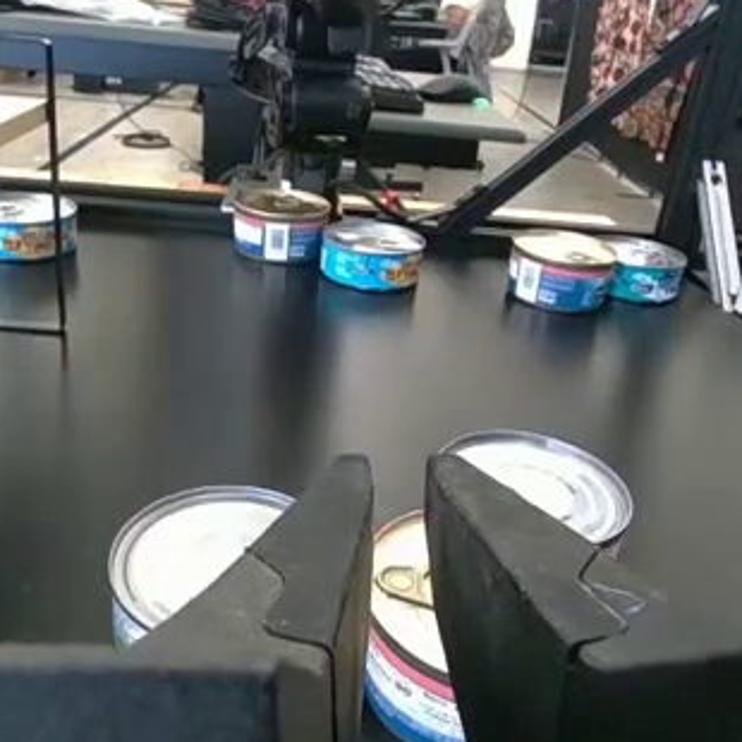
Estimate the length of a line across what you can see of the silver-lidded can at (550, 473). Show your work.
Real span ≈ 7.9 cm
Edges: (482, 433), (628, 520)
Span in the image = √((628 − 482)² + (520 − 433)²) = 170 px
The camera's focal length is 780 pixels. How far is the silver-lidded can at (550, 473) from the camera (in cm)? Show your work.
Depth = focal length × real span / span in the image = 780 × 7.9 / 170 = 36.2 cm
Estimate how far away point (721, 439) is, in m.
0.459
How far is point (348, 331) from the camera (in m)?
0.549
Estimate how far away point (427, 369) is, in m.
0.505
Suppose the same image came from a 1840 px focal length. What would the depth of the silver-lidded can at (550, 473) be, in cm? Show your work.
Depth = focal length × real span / span in the image = 1840 × 7.9 / 170 = 85.5 cm
